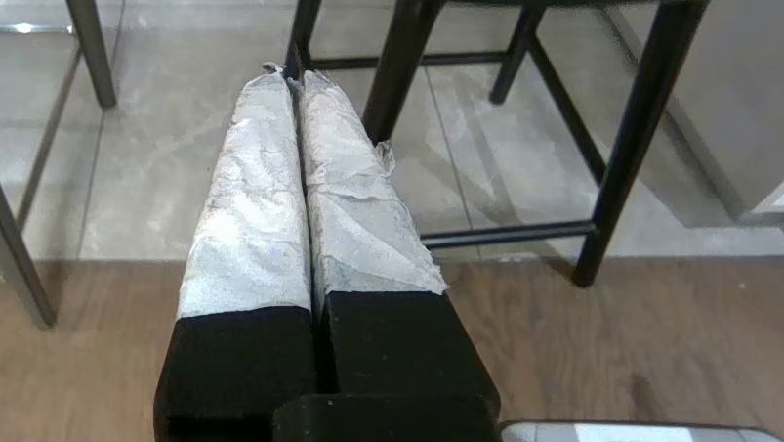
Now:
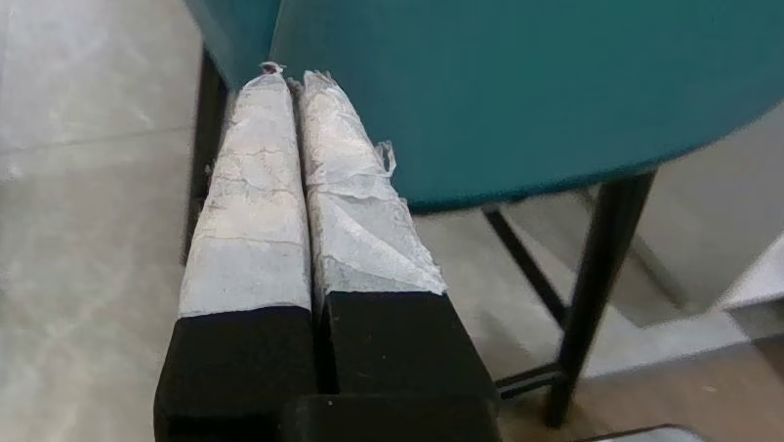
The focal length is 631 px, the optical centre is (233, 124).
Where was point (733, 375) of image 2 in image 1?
[770, 279]
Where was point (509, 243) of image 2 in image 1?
[568, 117]
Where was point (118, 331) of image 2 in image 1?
[214, 154]
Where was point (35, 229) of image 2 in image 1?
[155, 69]
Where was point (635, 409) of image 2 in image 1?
[662, 287]
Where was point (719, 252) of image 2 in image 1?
[772, 152]
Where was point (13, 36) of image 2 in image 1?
out of view
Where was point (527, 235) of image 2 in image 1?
[596, 136]
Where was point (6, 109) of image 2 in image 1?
out of view
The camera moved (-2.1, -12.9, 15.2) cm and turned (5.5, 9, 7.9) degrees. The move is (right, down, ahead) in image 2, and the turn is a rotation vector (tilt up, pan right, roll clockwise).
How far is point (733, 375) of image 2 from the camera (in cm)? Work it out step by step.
In image 1: (770, 279)
Lens distortion: too large to triangulate
Depth ≈ 85.8 cm
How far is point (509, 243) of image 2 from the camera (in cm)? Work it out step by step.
In image 1: (568, 117)
Lens distortion: small
Corrected for the turn = (568, 117) rotated by (-5.5, -9, -7.9) degrees = (450, 140)
Shift in y = 140 - 243 = -103 px
Pixels from centre = 140 - 124 = 16 px
Depth = (focal length × move down - pixels from centre × move ahead) / shift = (631 × (-12.9) - 16 × 15.2) / (-103) = (-8139.9 - 243.2) / (-103) = -8383.1 / (-103) = 81.4 cm
